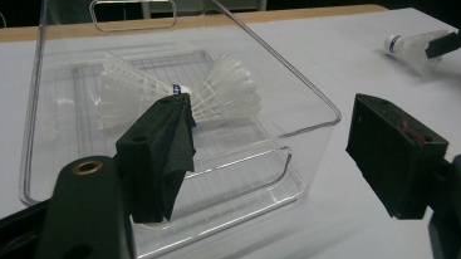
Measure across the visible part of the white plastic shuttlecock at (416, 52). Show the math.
Actual size ≈ 5.2 cm
Opposite edges: (415, 35), (419, 71)
Apparent size = sqrt((419 - 415)^2 + (71 - 35)^2) = 36 px
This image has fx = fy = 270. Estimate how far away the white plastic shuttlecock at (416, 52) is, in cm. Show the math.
Distance from the camera = focal length * actual size / apparent size = 270 * 5.2 / 36 = 39.0 cm
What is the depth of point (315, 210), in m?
0.202
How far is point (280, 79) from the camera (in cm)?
21.5
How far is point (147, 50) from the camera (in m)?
0.350
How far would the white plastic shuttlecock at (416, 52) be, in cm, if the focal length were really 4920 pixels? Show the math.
Distance from the camera = focal length * actual size / apparent size = 4920 * 5.2 / 36 = 710.7 cm
